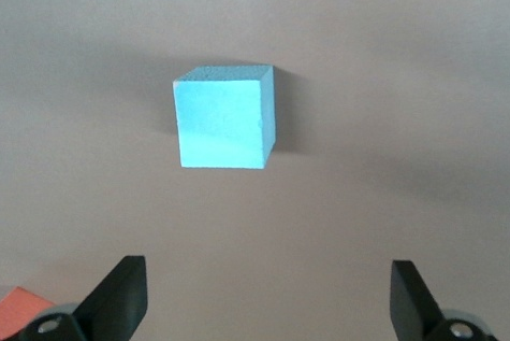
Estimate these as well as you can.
**In the direction the gripper is pointing, how far off is the light blue matte cube? Measure in millimeters.**
119 mm

**From the camera's perspective on the wrist, up or down to point at the light blue matte cube?**
Up

**need to line the fingers up with the light blue matte cube, which way, left or right?**
Left

